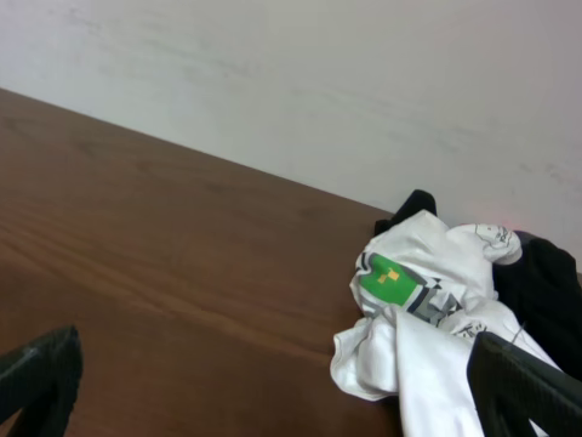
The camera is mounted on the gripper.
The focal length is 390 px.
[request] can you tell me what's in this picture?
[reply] a brown wooden surface against a pale wall, with a pile of white and black fabric on the right and dark gripper fingertips at the bottom corners.
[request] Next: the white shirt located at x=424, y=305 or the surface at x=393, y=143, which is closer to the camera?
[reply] The white shirt located at x=424, y=305
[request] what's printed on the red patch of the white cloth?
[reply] the patch is actually green, not red, and it has a small yellow shape on it.
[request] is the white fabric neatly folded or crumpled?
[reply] it's crumpled up in a loose heap.
